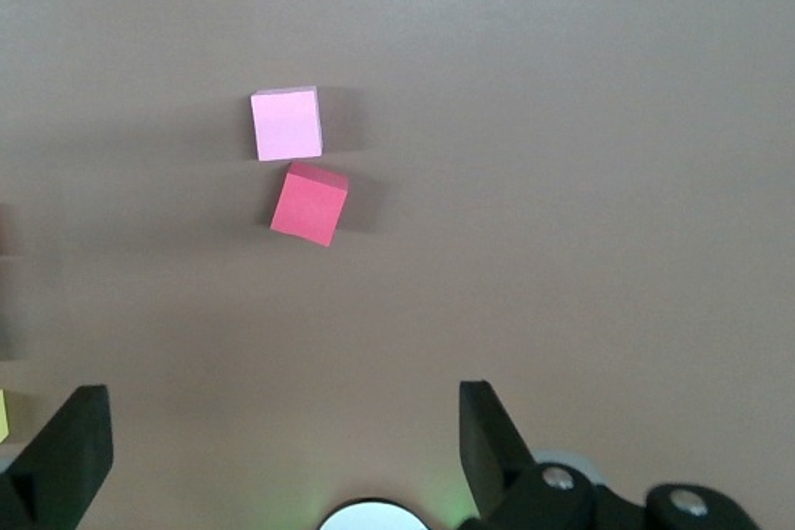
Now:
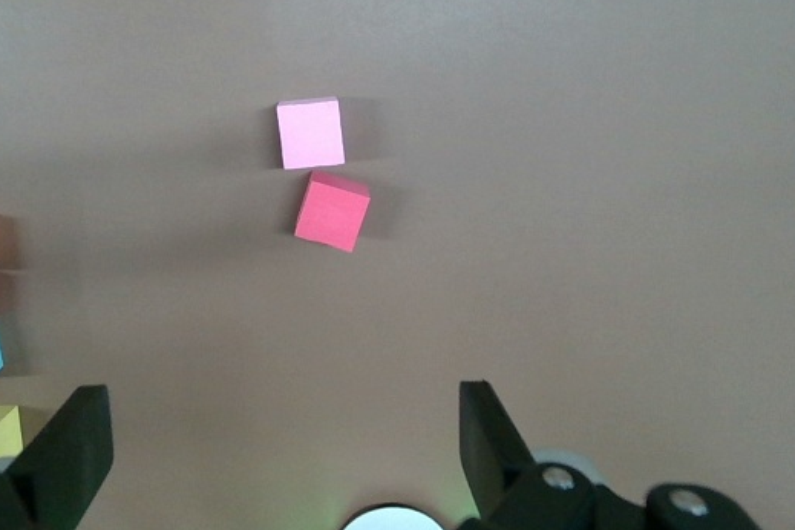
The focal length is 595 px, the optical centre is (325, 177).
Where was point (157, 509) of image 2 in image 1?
[139, 495]
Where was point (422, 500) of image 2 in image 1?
[404, 495]
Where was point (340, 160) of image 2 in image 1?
[317, 152]
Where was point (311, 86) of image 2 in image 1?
[290, 75]
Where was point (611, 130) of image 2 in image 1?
[605, 124]
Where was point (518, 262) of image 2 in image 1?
[505, 259]
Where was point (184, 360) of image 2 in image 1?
[165, 350]
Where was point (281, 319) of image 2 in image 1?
[261, 311]
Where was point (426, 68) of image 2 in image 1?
[410, 57]
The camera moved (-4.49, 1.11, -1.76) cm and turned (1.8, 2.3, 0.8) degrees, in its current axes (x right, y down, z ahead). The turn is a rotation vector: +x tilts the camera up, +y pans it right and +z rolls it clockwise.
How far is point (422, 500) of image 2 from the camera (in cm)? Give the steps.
Same point in image 1: (404, 495)
Lens distortion: small
Corrected for the turn = (404, 495) rotated by (-1.8, -2.3, -0.8) degrees = (386, 517)
Shift in x = 386 - 422 = -36 px
Pixels from centre = 386 - 325 = 61 px
Depth = (focal length * move right - pixels from centre * move ahead) / shift = (595 * (-4.49) - 61 * (-1.76)) / (-36) = (-2671.55 - (-107.36)) / (-36) = -2564.19 / (-36) = 71.2 cm
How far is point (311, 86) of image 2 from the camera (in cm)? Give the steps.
Same point in image 1: (290, 75)
Lens distortion: small
Corrected for the turn = (290, 75) rotated by (-1.8, -2.3, -0.8) degrees = (265, 95)
Shift in x = 265 - 311 = -46 px
Pixels from centre = 265 - 325 = -60 px
Depth = (focal length * move right - pixels from centre * move ahead) / shift = (595 * (-4.49) - (-60) * (-1.76)) / (-46) = (-2671.55 - 105.6) / (-46) = -2777.15 / (-46) = 60.4 cm
